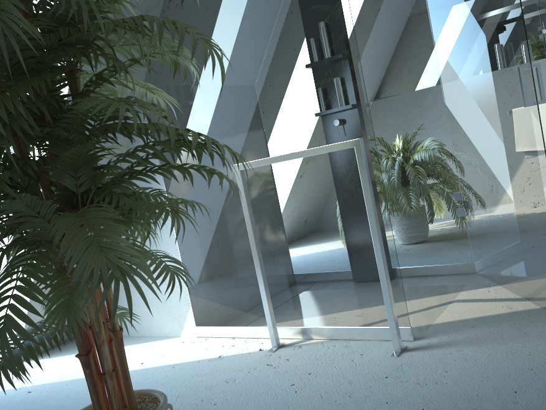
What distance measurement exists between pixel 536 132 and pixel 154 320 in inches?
86.5

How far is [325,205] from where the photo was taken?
2.39m

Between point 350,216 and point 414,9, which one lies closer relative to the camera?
point 350,216

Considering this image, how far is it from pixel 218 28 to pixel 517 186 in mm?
1496

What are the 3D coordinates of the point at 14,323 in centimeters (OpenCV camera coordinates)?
(-53, 24, 115)

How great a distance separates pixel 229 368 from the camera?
94.4 inches

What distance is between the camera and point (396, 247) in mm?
3323

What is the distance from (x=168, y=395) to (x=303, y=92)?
1374mm

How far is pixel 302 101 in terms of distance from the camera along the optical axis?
2.36m

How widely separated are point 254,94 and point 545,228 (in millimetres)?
1339

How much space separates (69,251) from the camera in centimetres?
106

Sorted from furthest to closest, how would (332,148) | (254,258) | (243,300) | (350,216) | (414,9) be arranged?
1. (414,9)
2. (243,300)
3. (254,258)
4. (350,216)
5. (332,148)

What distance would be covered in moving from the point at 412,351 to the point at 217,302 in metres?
1.09

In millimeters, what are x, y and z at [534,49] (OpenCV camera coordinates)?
(2215, -1318, 4619)

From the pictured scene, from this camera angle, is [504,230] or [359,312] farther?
[504,230]

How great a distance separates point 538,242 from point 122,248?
181cm

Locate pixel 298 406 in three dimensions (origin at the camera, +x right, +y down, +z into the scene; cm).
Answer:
(9, 69, 189)

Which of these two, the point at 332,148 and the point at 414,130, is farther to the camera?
the point at 414,130

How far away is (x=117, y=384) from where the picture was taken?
1.54 metres

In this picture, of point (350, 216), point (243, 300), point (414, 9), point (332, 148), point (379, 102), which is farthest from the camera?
point (379, 102)

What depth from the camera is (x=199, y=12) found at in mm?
2581

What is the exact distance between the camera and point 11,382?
4.11ft

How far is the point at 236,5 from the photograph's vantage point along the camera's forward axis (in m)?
2.46
